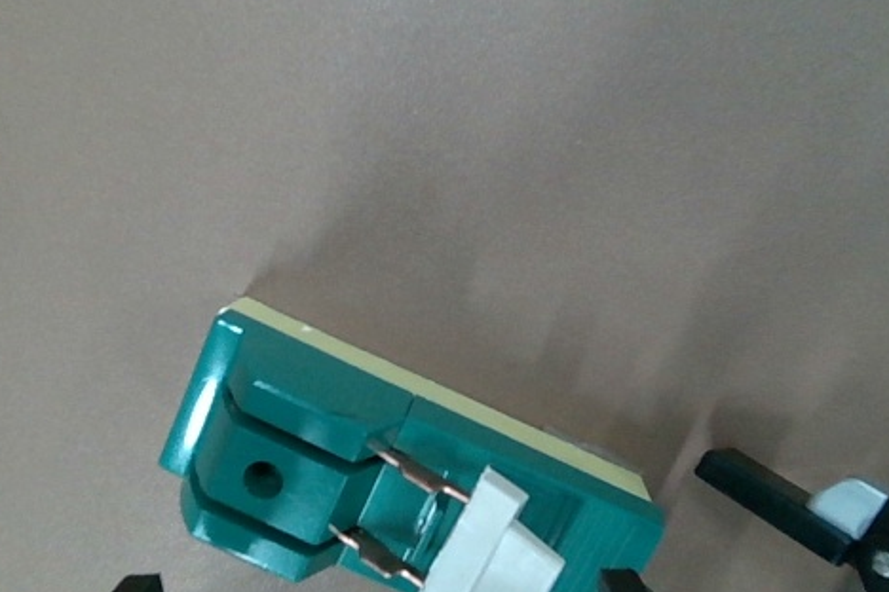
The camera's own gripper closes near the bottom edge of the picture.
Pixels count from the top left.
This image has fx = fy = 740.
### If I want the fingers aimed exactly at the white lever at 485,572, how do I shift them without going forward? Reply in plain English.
22mm right and 6mm up.

